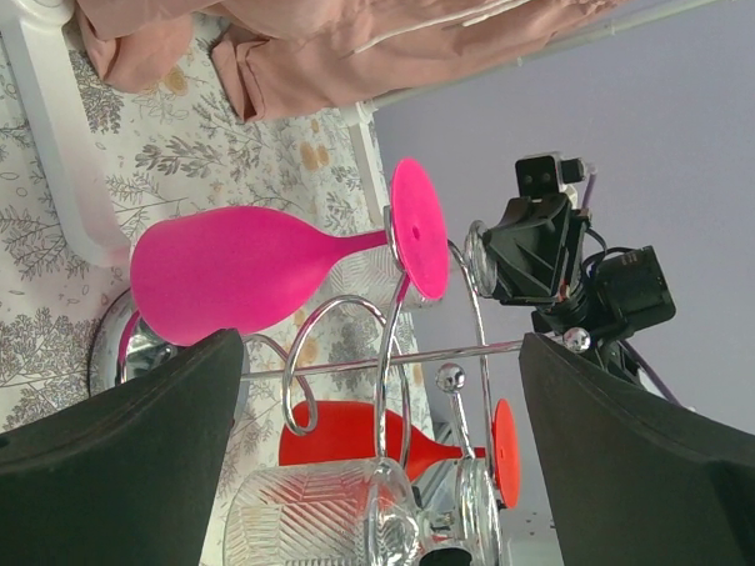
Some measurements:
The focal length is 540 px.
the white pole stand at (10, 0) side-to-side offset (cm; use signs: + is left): +22.8
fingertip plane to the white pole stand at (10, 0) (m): 0.251
